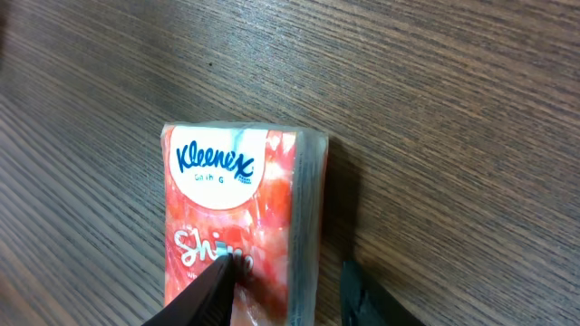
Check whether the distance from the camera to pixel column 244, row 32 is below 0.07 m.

nope

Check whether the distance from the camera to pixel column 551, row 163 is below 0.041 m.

nope

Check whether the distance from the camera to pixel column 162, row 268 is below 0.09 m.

nope

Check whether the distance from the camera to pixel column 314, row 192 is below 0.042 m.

nope

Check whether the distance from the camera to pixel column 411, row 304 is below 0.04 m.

nope

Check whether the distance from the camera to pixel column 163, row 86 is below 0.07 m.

nope

